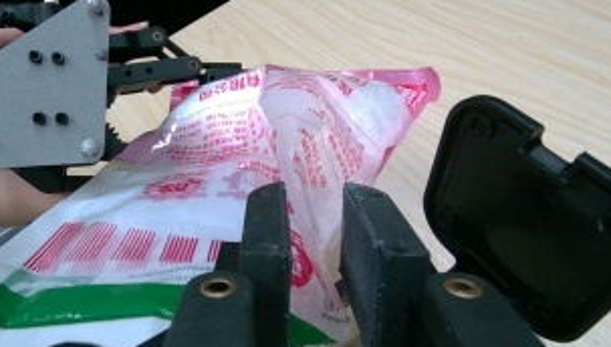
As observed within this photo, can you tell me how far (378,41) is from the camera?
0.429m

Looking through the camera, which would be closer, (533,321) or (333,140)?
(533,321)

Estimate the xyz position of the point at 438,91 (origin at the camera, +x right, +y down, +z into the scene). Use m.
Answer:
(0.068, -0.042, 0.231)

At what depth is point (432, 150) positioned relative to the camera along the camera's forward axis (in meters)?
0.336

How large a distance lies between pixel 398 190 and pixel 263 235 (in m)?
0.250

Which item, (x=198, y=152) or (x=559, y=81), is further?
(x=559, y=81)

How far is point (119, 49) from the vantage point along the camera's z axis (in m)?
0.206

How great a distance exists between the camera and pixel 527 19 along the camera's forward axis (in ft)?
1.346

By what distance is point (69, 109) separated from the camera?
146 millimetres

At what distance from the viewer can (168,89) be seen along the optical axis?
446mm

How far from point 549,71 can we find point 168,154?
0.316m

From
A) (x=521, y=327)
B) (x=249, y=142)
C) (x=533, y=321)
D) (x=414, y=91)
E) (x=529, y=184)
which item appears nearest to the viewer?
(x=521, y=327)

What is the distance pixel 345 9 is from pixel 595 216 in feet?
1.301

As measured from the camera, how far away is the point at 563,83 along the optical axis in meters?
0.355

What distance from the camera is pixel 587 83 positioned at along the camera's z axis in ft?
1.149

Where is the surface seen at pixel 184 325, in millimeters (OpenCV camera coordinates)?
(-17, 22, 60)

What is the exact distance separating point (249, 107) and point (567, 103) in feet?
0.872

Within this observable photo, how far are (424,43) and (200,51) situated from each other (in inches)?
9.13

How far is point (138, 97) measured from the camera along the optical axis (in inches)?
17.58

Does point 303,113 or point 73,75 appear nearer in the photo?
point 73,75

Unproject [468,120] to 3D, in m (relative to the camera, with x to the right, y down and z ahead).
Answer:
(0.055, -0.018, 0.152)

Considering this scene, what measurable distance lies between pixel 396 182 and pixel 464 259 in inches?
5.68

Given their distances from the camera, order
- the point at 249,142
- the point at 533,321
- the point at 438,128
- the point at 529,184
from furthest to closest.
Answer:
the point at 438,128, the point at 249,142, the point at 533,321, the point at 529,184
